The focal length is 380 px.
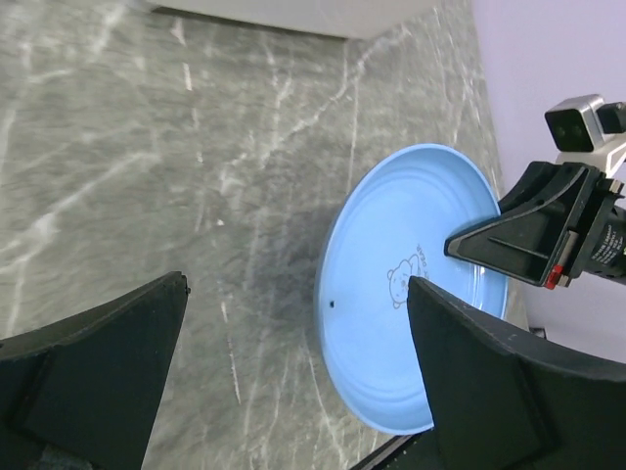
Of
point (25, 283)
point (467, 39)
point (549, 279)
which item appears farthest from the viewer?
point (467, 39)

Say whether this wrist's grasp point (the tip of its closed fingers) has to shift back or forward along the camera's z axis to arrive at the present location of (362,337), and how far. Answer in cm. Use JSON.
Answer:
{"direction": "forward", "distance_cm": 11.0}

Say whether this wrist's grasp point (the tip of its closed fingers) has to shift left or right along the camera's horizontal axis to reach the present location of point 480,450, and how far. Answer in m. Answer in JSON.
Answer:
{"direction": "right", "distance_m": 0.044}

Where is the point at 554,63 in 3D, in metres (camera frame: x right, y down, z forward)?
(0.424, -0.305, 0.662)

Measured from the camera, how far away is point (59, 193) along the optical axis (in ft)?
0.803

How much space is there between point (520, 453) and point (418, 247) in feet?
0.731

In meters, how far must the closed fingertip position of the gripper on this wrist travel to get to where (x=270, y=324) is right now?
0.199

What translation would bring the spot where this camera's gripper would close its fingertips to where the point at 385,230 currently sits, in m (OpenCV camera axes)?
(0.058, -0.023, 0.118)

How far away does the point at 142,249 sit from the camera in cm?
27.4

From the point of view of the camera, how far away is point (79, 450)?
83mm

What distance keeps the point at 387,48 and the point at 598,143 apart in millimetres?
300

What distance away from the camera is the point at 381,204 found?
0.853 feet

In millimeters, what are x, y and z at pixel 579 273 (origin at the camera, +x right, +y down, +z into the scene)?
(210, 28, 297)

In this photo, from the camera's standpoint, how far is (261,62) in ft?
1.205

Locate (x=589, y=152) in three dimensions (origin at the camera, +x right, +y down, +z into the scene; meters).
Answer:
(0.231, -0.071, 0.315)

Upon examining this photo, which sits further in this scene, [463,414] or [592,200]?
[592,200]

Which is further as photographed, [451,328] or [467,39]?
[467,39]

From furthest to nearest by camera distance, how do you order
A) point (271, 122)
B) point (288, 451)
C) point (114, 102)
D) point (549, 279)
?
1. point (271, 122)
2. point (288, 451)
3. point (549, 279)
4. point (114, 102)

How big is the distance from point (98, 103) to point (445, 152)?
0.803 feet

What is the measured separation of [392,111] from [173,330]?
17.44 inches

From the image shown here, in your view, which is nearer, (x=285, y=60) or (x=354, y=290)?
(x=354, y=290)

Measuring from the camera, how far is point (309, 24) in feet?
1.197

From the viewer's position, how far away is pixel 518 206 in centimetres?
30.4

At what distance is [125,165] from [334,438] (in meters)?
0.305

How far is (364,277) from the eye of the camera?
260 mm

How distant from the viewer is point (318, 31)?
38.6 cm

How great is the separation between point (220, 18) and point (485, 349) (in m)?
0.363
